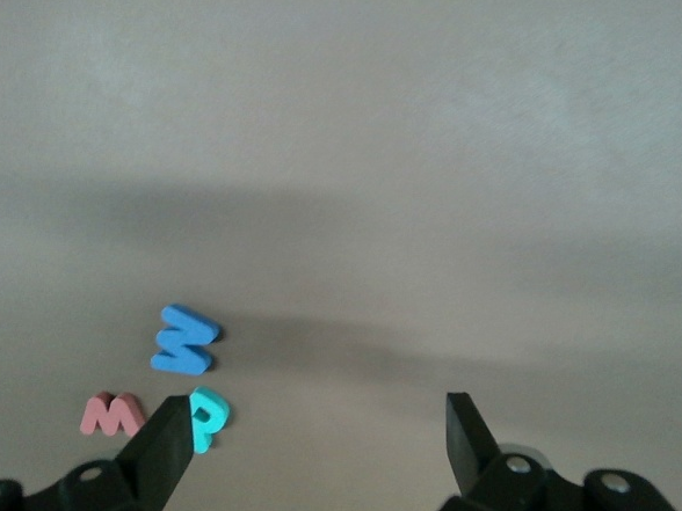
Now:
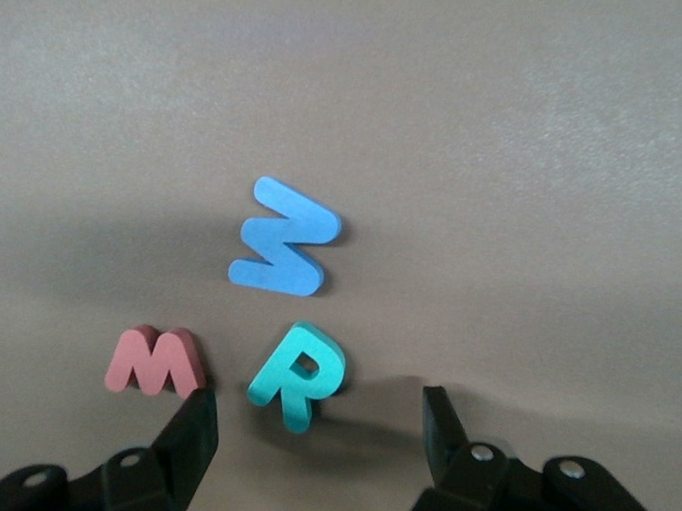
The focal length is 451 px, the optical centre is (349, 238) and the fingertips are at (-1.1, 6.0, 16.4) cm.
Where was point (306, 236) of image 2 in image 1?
[195, 341]
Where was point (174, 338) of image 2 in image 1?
[121, 401]
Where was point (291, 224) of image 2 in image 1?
[185, 334]
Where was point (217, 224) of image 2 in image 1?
[141, 332]
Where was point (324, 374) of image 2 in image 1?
[214, 419]
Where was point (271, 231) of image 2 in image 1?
[173, 338]
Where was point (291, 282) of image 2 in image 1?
[189, 367]
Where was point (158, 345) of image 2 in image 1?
[112, 406]
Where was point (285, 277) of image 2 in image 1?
[185, 364]
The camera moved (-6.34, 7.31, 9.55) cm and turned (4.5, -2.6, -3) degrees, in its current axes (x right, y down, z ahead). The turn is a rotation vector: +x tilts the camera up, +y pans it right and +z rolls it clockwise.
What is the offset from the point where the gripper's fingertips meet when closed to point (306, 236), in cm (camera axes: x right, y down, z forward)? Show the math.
Match in image 1: (195, 341)
Lens distortion: small
Without the rotation = (195, 341) rotated by (-4.5, 2.6, 3) degrees = (209, 369)
Shift in y = 369 - 236 = 133 px
Pixels from centre = 369 - 238 = 131 px
Depth = (focal length · move down - pixels from centre · move ahead) / shift = (451 · 7.31 - 131 · 9.55) / 133 = (3296.81 - 1251.05) / 133 = 2045.76 / 133 = 15.4 cm
Right of the camera = (x - centre x) · depth / focal length = (306 - 349) · 15.4 / 451 = -1.5 cm
Down from the camera = (y - centre y) · depth / focal length = (236 - 238) · 15.4 / 451 = -0.1 cm
From the fingertips = (right, down, depth) - fingertips = (-1.5, -0.1, 15.4) - (-1.1, 6.0, 16.4) = (-0.4, -6.1, -1.0) cm
If I closed now, would that point be between the fingertips? no
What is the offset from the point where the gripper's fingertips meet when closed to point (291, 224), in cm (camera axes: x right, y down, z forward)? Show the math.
Match in image 1: (185, 334)
Lens distortion: small
Without the rotation = (185, 334) rotated by (-4.5, 2.6, 3) degrees = (199, 362)
Shift in y = 362 - 224 = 138 px
Pixels from centre = 362 - 238 = 124 px
Depth = (focal length · move down - pixels from centre · move ahead) / shift = (451 · 7.31 - 124 · 9.55) / 138 = (3296.81 - 1184.2) / 138 = 2112.61 / 138 = 15.3 cm
Right of the camera = (x - centre x) · depth / focal length = (291 - 349) · 15.3 / 451 = -2.0 cm
Down from the camera = (y - centre y) · depth / focal length = (224 - 238) · 15.3 / 451 = -0.5 cm
From the fingertips = (right, down, depth) - fingertips = (-2.0, -0.5, 15.3) - (-1.1, 6.0, 16.4) = (-0.9, -6.5, -1.1) cm
If I closed now, would that point be between the fingertips? no
